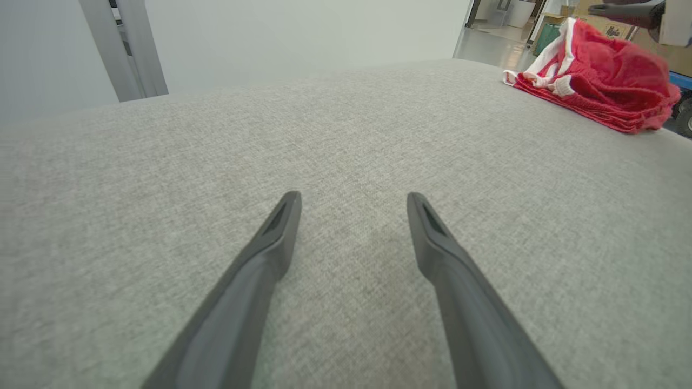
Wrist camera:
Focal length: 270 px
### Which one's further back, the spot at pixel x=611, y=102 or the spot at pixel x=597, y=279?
The spot at pixel x=611, y=102 is deeper.

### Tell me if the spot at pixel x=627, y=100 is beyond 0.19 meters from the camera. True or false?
true

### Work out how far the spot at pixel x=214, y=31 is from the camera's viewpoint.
It's roughly 0.445 meters from the lens.

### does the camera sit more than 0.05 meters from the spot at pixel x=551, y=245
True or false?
true

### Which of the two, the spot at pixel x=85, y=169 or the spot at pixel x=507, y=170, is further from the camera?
That would be the spot at pixel x=507, y=170.

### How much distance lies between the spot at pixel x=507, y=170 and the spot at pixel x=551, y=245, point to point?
Looks like 0.055 meters.

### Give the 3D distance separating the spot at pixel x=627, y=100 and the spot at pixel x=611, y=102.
That's roughly 0.017 meters.

